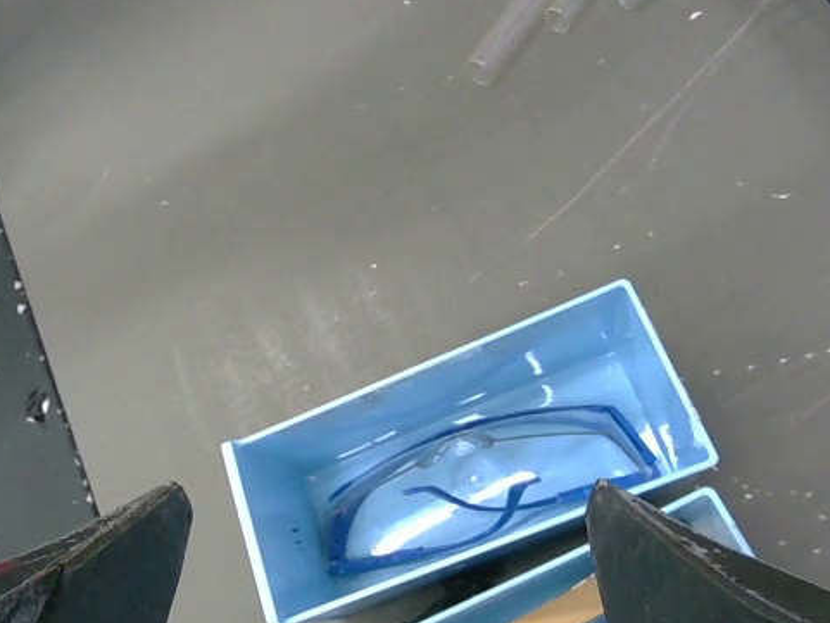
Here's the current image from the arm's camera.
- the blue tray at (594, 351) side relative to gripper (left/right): right
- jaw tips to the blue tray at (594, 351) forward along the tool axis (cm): 13.1
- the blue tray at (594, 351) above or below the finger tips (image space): above
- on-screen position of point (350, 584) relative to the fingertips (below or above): below
